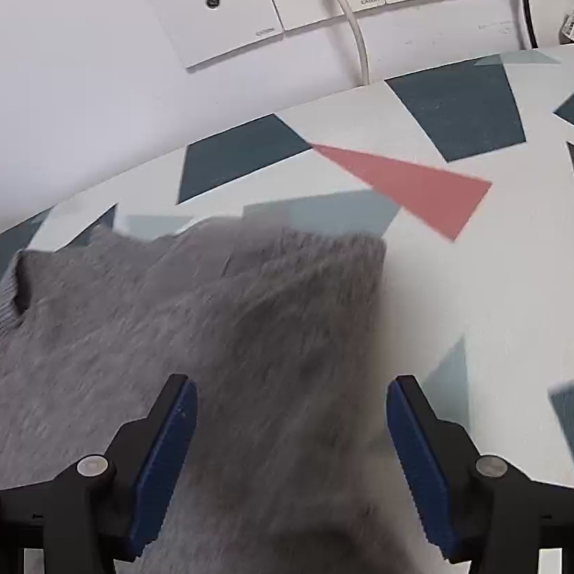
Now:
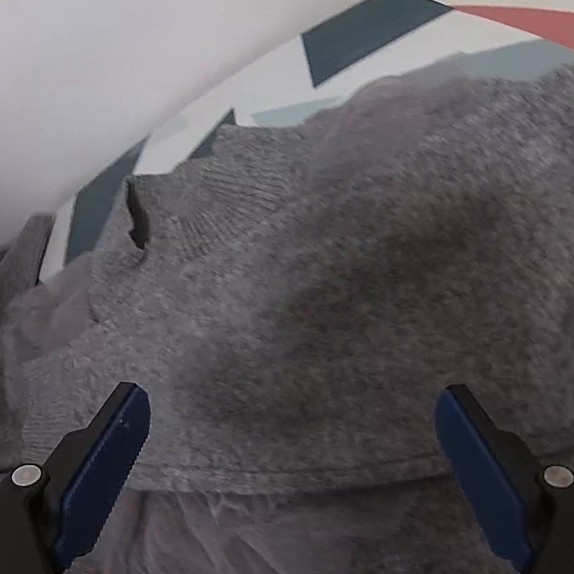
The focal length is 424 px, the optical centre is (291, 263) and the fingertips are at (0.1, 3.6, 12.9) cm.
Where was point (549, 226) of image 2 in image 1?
[277, 370]
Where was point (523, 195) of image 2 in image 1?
[264, 342]
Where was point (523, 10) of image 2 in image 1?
[369, 156]
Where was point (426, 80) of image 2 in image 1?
[257, 221]
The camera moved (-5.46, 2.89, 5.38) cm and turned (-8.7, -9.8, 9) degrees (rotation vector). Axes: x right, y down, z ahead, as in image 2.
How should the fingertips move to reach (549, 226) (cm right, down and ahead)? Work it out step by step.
Same point in image 1: (277, 370)
Lens distortion: too large to triangulate
Estimated depth ≈ 12.3 cm
Right of the camera ≈ 8.7 cm
Down from the camera ≈ -1.2 cm
From the fingertips = (right, down, depth) - fingertips = (8.7, -1.2, 12.3) - (0.1, 3.6, 12.9) = (8.6, -4.8, -0.6) cm
Would closing now pinch that exact spot? no
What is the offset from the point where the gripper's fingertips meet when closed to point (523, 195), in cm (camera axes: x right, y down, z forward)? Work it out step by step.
Same point in image 1: (264, 342)
Lens distortion: too large to triangulate
Estimated depth ≈ 13.2 cm
Right of the camera ≈ 8.2 cm
Down from the camera ≈ -2.4 cm
From the fingertips = (right, down, depth) - fingertips = (8.2, -2.4, 13.2) - (0.1, 3.6, 12.9) = (8.1, -6.0, 0.3) cm
Would closing now pinch that exact spot? no
